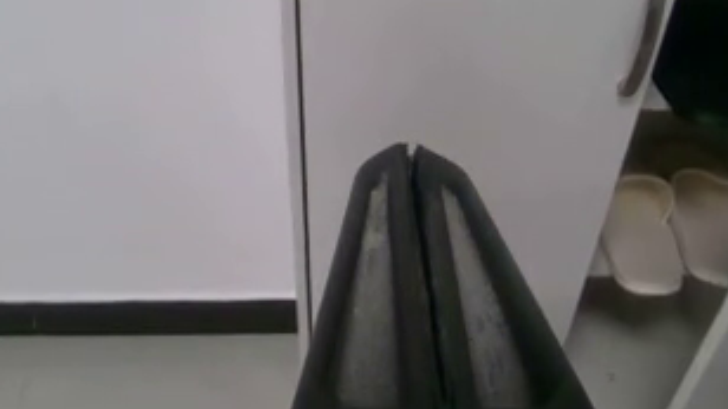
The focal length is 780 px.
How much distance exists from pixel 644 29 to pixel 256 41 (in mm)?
434

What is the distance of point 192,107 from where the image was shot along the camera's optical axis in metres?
0.883

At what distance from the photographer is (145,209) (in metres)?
0.991

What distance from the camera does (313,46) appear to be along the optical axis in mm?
506

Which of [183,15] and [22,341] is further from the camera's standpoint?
[22,341]

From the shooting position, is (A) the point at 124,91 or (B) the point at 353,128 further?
(A) the point at 124,91

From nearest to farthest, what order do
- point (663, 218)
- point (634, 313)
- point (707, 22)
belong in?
point (707, 22) → point (663, 218) → point (634, 313)

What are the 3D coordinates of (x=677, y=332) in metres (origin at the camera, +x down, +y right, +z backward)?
(0.165, 0.404, -1.020)

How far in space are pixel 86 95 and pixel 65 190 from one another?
0.505ft

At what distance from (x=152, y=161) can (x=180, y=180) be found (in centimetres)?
4.3

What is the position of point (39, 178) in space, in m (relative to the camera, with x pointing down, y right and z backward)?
(-0.032, -0.400, -0.947)

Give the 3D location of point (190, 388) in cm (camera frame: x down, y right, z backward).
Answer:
(25.8, -24.5, -108.9)

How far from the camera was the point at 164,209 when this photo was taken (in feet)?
3.256

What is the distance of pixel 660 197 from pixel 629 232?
5.9 centimetres

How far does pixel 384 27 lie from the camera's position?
19.74 inches

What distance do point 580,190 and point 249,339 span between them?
659 millimetres

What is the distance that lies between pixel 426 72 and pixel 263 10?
0.320 m

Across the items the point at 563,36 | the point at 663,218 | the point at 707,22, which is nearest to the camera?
the point at 563,36

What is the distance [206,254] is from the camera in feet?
3.459

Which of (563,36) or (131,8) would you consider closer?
(563,36)

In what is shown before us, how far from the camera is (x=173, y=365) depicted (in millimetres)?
1113

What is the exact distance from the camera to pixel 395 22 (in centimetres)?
50.0

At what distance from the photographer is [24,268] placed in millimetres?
1055
